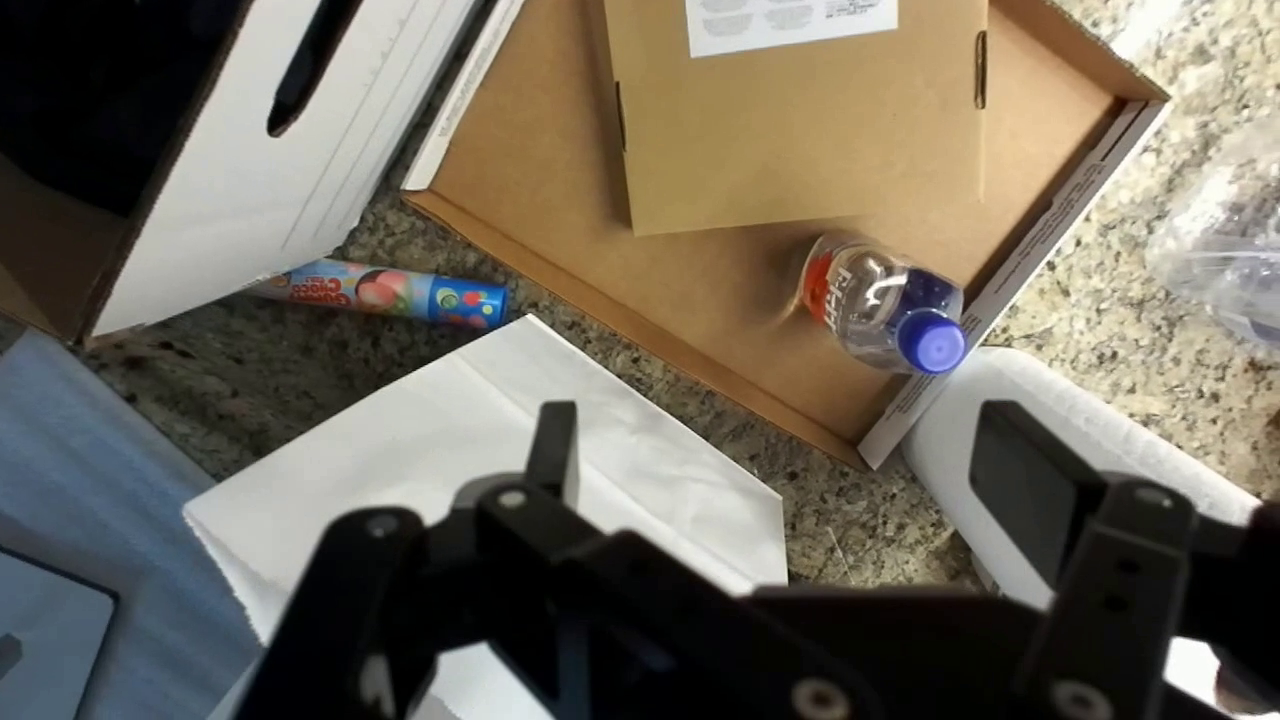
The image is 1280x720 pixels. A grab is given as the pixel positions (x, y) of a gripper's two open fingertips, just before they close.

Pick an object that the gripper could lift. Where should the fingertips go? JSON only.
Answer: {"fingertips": [[860, 373], [949, 273]]}

